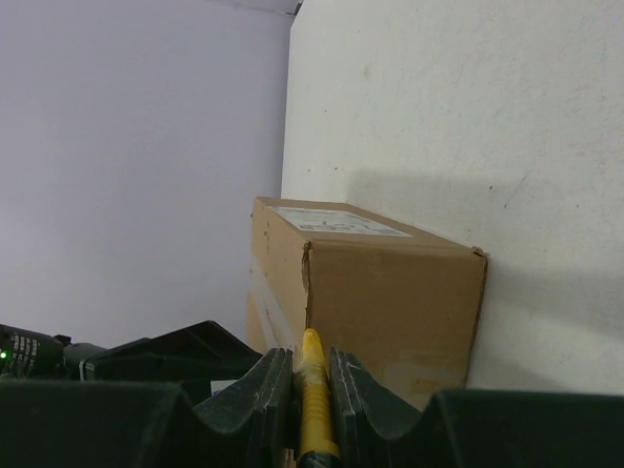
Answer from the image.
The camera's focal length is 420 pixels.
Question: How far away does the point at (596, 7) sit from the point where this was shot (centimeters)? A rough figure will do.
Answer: 17 centimeters

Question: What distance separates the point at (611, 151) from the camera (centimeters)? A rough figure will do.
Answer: 16 centimeters

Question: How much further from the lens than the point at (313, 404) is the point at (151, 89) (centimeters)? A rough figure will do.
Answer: 76 centimeters

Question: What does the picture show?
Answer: A wrist-camera view of a dark gripper with a yellow object at its fingers, in front of a brown cardboard box beside a pale surface.

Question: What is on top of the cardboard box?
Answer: A white label

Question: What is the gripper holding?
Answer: A slender yellow object

